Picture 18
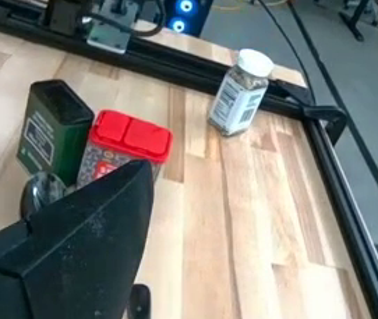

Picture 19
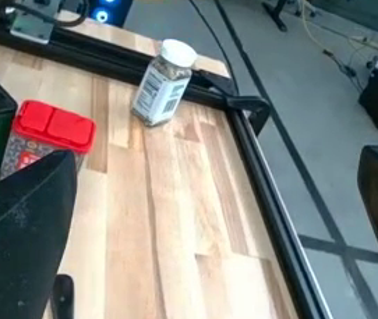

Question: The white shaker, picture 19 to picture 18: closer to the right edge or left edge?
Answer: right edge

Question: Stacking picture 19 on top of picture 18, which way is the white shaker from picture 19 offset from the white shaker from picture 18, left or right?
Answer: left

